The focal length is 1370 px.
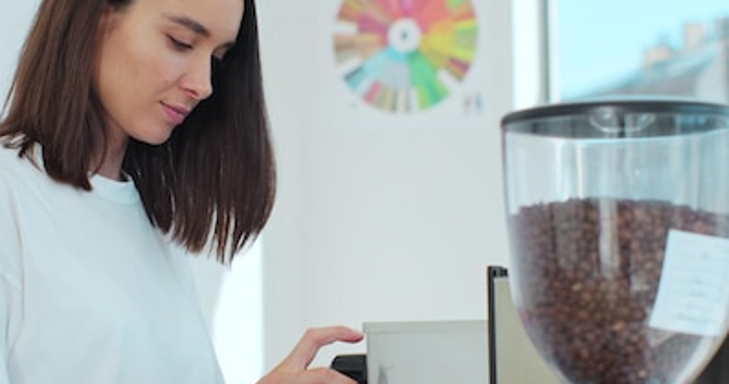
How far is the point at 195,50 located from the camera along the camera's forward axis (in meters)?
1.50

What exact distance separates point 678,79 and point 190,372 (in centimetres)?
361

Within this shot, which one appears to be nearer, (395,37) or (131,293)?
(131,293)

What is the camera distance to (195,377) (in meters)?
1.53

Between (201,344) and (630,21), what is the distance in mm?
3519

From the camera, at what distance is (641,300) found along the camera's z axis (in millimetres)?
900

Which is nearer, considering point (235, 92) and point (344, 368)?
point (344, 368)

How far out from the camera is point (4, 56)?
225 cm

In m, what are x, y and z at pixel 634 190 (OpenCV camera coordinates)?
(0.18, 0.00, 0.92)

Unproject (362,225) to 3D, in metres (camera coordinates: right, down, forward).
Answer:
(-0.01, 0.10, 4.12)

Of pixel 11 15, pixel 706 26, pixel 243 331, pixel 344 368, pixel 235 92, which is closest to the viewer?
pixel 344 368

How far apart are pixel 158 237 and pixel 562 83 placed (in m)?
3.32

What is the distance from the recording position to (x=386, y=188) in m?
4.11

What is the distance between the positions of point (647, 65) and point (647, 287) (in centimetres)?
404

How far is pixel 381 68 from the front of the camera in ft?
13.6

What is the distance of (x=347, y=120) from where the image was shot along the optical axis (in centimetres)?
414

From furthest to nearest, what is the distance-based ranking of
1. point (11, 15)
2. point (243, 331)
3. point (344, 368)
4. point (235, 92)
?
point (243, 331), point (11, 15), point (235, 92), point (344, 368)

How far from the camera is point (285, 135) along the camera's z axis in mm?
3943

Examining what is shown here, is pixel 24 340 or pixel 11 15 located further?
pixel 11 15

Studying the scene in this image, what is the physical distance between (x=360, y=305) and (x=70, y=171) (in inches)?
107

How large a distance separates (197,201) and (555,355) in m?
0.80

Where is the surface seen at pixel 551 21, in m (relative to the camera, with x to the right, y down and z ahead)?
(0.65, -0.59, 4.77)

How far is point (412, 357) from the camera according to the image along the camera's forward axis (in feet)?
4.17
